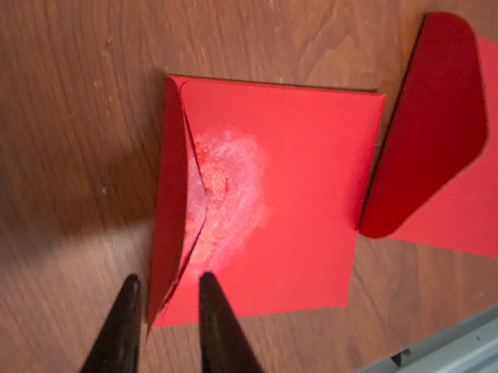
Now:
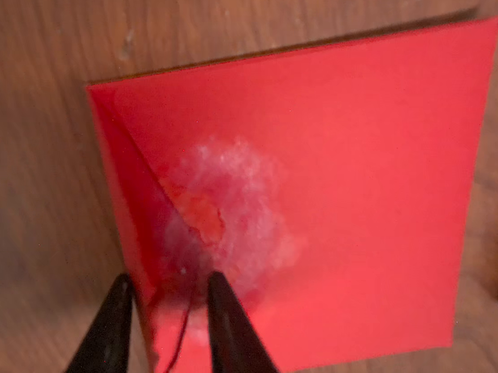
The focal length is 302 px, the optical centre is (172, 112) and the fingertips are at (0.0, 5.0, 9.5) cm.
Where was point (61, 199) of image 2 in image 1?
[54, 157]
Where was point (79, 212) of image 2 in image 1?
[67, 167]
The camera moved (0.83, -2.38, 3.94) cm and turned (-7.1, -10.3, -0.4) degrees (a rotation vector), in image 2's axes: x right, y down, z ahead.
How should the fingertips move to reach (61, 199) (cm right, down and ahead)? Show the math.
Match in image 1: (54, 157)
Lens distortion: small
Corrected for the turn = (54, 157) rotated by (7.1, 10.3, 0.4) degrees = (114, 117)
Parallax in y = 117 - 199 = -82 px
Pixels from centre = 117 - 112 = 5 px
Depth = (focal length · move down - pixels from centre · move ahead) / parallax = (302 · (-2.38) - 5 · 3.94) / (-82) = (-718.76 - 19.7) / (-82) = -738.46 / (-82) = 9.0 cm
Right of the camera ≈ -3.3 cm
Down from the camera ≈ 2.4 cm
Offset = (right, down, depth) - fingertips = (-3.3, 2.4, 9.0) - (0.0, 5.0, 9.5) = (-3.3, -2.6, -0.5) cm
Is that point where the fingertips would close? no
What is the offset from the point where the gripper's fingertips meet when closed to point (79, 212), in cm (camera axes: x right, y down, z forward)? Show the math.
Match in image 1: (67, 167)
Lens distortion: small
Corrected for the turn = (67, 167) rotated by (7.1, 10.3, 0.4) degrees = (126, 127)
Parallax in y = 127 - 212 = -85 px
Pixels from centre = 127 - 112 = 15 px
Depth = (focal length · move down - pixels from centre · move ahead) / parallax = (302 · (-2.38) - 15 · 3.94) / (-85) = (-718.76 - 59.1) / (-85) = -777.86 / (-85) = 9.2 cm
Right of the camera ≈ -2.8 cm
Down from the camera ≈ 2.8 cm
Offset = (right, down, depth) - fingertips = (-2.8, 2.8, 9.2) - (0.0, 5.0, 9.5) = (-2.8, -2.2, -0.3) cm
Is that point where the fingertips would close? no
